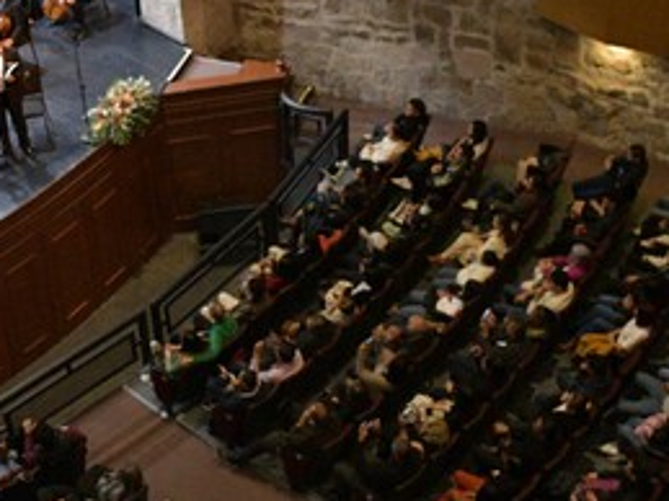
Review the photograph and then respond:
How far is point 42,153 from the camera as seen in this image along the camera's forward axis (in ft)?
47.1

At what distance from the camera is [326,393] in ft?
37.7

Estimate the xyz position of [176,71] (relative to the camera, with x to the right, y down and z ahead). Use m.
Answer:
(-1.65, -1.88, 15.30)

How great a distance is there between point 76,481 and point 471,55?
263 inches

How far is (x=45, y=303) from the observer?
46.1ft

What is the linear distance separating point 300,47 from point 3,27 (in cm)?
345

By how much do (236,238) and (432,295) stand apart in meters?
2.17

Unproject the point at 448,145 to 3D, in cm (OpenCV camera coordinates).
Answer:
(109, -101, 1418)

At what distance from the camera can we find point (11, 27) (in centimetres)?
1440

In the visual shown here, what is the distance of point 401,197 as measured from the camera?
13523 mm

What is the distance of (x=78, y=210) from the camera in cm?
1413

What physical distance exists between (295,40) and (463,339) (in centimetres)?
535

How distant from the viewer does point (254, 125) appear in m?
15.3

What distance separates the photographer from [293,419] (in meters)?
11.8

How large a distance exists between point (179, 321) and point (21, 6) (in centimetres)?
370

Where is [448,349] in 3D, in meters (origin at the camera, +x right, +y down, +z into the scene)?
(0.92, 0.81, 11.92)

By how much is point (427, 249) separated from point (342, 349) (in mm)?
1396

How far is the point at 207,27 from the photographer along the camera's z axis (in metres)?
16.0
